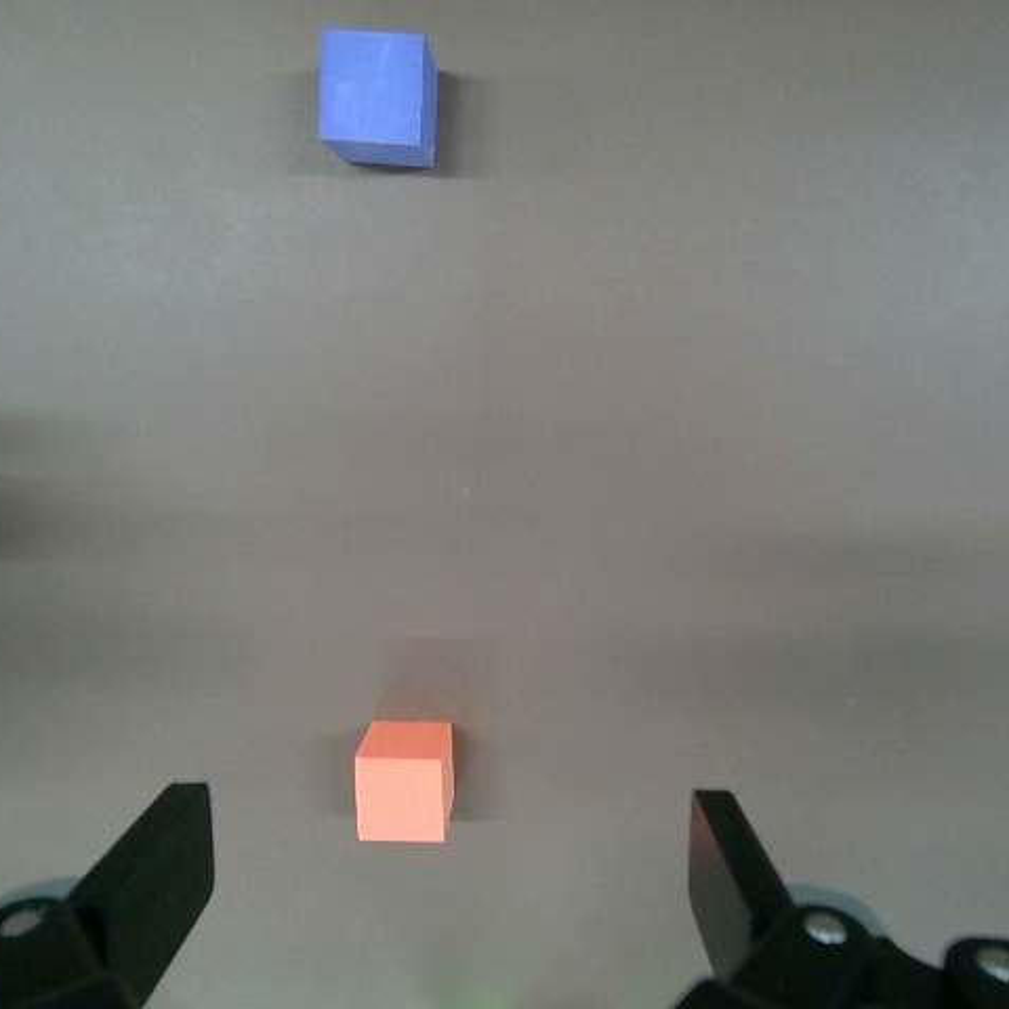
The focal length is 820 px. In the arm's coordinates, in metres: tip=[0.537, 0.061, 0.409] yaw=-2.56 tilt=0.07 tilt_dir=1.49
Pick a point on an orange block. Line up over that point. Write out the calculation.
Orange block: pixel (402, 768)
Spot straight below the gripper: (517, 490)
Error right in the picture ≈ -0.078 m
Error up in the picture ≈ -0.184 m
Picture right, in the arm's axes = (cos(yaw), sin(yaw)) = (cos(-2.56), sin(-2.56)) = (-0.836, -0.549)
Picture up, in the arm's axes = (-sin(yaw), cos(yaw)) = (0.549, -0.836)
Move = error right × picture right + error up × picture up = -0.078 × (-0.836, -0.549) + (-0.184) × (0.549, -0.836) = (-0.036, 0.197) m
Goal = tip + move = (0.537, 0.061) + (-0.036, 0.197) = (0.501, 0.258) m
Distance to move = √((-0.036)² + 0.197²) = 0.200 m
Lined up to begin with (within 0.02 m)? 0.200 ≥ 0.02, so no
